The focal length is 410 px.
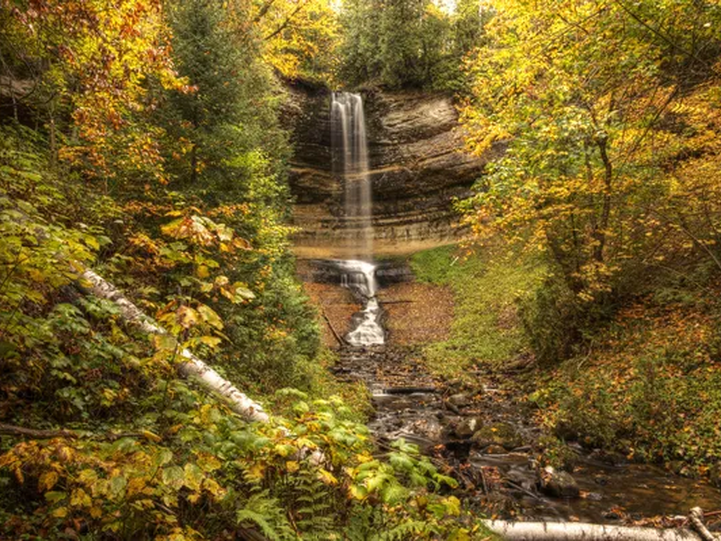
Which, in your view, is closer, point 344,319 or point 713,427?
point 713,427

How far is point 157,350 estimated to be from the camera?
9.07 feet

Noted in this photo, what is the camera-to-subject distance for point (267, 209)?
37.0 ft

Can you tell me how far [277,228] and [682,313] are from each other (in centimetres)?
926

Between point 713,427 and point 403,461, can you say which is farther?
point 713,427

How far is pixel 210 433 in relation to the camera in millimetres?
2685

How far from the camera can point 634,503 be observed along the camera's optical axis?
5.49 metres

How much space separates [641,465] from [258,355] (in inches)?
257

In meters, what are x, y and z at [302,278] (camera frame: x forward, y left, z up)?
(23.58, 3.34, -0.47)

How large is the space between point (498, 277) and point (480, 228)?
461 inches

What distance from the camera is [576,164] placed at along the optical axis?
1008cm

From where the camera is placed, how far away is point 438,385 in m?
11.4

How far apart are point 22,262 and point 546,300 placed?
11.0m

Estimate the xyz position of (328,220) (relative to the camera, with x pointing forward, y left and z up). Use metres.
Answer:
(27.88, 2.19, 3.40)

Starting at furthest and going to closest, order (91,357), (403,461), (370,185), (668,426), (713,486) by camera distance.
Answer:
(370,185), (668,426), (713,486), (91,357), (403,461)

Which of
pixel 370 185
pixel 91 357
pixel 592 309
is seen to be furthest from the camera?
pixel 370 185

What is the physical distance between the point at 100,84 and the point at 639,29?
6217 millimetres

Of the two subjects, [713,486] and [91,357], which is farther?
[713,486]

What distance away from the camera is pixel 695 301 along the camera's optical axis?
28.8 ft

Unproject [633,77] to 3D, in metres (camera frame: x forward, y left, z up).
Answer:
(6.07, -3.92, 2.77)

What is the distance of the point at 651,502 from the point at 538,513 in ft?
5.22

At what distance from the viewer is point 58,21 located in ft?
14.9

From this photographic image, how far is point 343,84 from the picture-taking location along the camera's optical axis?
3012 centimetres
